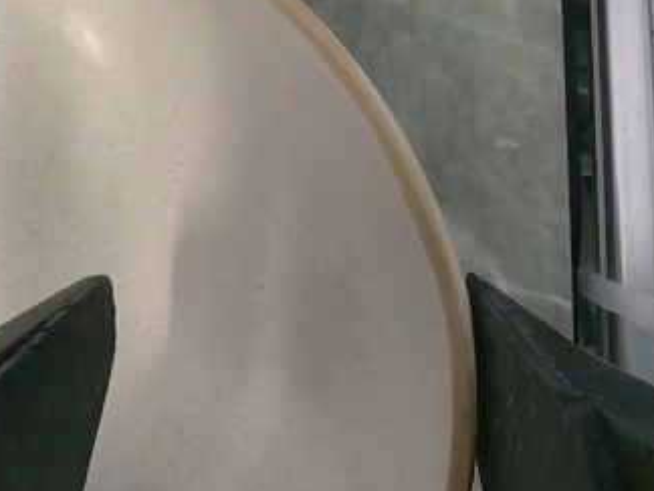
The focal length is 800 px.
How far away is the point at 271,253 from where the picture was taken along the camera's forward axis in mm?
151

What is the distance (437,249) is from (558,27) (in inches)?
5.14

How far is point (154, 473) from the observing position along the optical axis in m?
0.17

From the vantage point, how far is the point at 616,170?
0.21 meters

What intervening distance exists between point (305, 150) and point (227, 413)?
59 millimetres

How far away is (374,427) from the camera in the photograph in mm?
137

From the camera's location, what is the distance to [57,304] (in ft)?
0.42

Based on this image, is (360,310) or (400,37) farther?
(400,37)

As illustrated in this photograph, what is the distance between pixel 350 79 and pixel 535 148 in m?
0.11

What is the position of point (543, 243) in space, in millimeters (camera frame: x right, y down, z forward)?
(59, -1, 217)

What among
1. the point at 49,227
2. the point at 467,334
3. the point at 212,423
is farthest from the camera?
the point at 49,227

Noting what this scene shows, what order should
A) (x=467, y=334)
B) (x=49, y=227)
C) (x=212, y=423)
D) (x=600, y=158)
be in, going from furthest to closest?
(x=600, y=158) > (x=49, y=227) > (x=212, y=423) > (x=467, y=334)

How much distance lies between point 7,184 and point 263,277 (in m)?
0.08

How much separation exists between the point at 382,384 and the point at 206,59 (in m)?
0.07

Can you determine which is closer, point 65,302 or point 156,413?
point 65,302

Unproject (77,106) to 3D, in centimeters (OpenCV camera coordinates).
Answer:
(-5.7, -3.2, 17.8)

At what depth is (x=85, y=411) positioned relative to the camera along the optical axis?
13.3cm

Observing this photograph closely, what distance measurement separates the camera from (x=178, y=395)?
172 millimetres

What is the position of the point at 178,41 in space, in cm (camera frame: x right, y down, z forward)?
(-2.9, -4.0, 15.3)

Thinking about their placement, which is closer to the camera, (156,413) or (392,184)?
(392,184)

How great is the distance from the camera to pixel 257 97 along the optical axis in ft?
0.47

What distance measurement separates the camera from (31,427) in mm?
108
